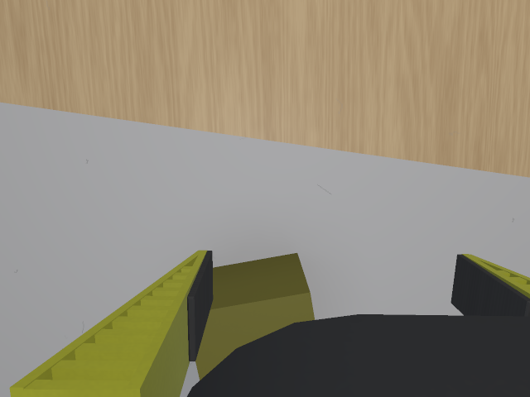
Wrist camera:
How deep is the cube relative to the fingertips, in the gripper's pointing direction?
Answer: Around 24 millimetres.
How far above or below the gripper's pointing line does the cube sit in the in-hand camera?
Answer: Down 22 millimetres.
How far does the hand need to go straight ahead to be even with the surface at x=502, y=252?
Answer: Around 75 millimetres.
Estimate how much forward motion is left before the fingertips come level with the surface at x=14, y=193.
Answer: Around 75 millimetres.
Lateral offset, tool tip to the cube?
Answer: Left 26 millimetres.
Estimate how much forward motion is left before the fingertips come level with the surface at x=228, y=340.
Answer: Around 23 millimetres.
